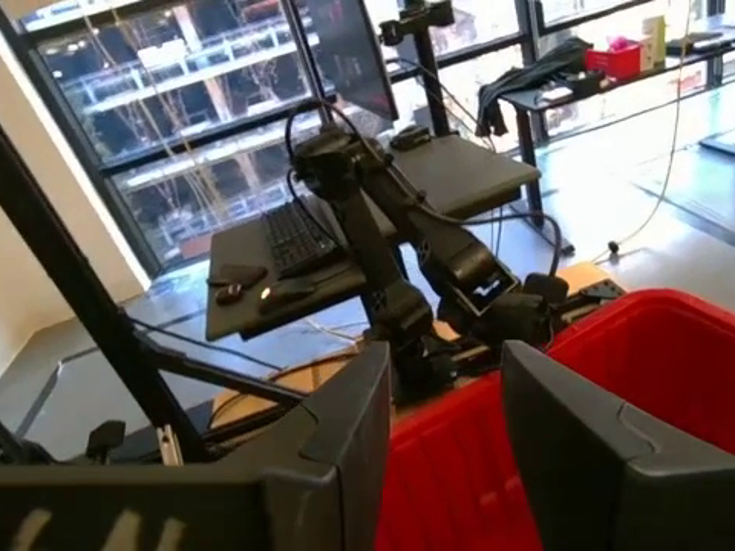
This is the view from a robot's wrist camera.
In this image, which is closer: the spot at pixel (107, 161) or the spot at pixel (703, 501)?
the spot at pixel (703, 501)

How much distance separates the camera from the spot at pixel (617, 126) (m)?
3.54 m

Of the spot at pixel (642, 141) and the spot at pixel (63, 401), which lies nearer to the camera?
the spot at pixel (63, 401)

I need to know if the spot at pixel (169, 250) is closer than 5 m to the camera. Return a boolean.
true

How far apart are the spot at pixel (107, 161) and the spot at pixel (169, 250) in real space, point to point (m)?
0.77 m

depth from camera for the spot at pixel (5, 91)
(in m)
3.10 m

